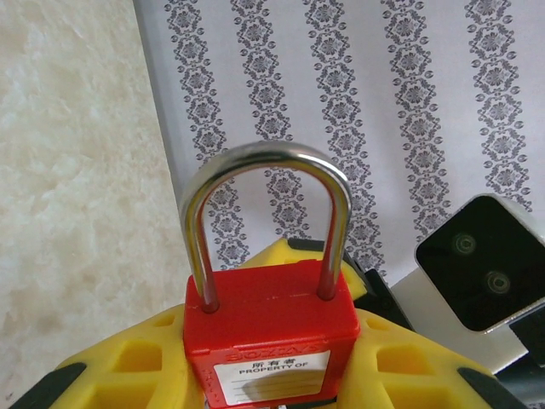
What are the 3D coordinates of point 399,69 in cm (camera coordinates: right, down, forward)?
(24.2, -25.1, 60.6)

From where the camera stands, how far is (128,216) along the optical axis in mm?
487

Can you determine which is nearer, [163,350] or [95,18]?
[163,350]

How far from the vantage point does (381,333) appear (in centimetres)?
7.6

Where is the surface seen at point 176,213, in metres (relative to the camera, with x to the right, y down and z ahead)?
(-0.173, 0.012, 0.642)

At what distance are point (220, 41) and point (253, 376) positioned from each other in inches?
27.37

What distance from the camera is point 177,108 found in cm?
68.0

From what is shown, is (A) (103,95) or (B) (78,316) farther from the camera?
(A) (103,95)

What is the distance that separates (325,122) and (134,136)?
34.5 cm

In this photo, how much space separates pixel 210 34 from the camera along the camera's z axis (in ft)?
2.141

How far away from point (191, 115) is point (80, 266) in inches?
15.72

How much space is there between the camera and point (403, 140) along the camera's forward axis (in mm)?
623

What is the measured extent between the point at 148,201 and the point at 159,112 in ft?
0.698

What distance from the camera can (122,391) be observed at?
5.6 centimetres

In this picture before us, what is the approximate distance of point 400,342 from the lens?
0.071 m

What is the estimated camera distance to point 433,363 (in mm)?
64

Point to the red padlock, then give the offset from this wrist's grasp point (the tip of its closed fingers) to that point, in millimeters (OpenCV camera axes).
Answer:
(271,336), offset (0, -7, -24)

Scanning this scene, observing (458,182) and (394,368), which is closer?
(394,368)
